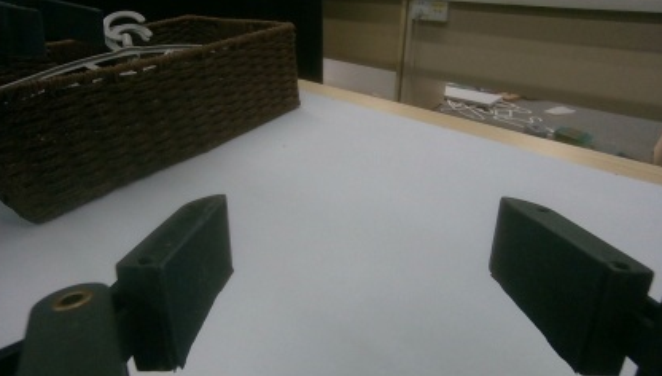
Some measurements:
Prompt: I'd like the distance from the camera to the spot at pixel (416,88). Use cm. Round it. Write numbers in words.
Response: one hundred ninety-nine centimetres

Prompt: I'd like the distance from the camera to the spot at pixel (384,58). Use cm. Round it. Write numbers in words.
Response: one hundred eighty-four centimetres

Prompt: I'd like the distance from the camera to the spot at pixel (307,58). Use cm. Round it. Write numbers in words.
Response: one hundred fifteen centimetres

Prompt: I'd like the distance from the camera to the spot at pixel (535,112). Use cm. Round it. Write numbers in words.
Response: two hundred fifteen centimetres

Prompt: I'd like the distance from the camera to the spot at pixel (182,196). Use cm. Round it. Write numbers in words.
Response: thirty-six centimetres

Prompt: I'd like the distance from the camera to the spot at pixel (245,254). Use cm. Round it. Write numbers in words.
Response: twenty-nine centimetres

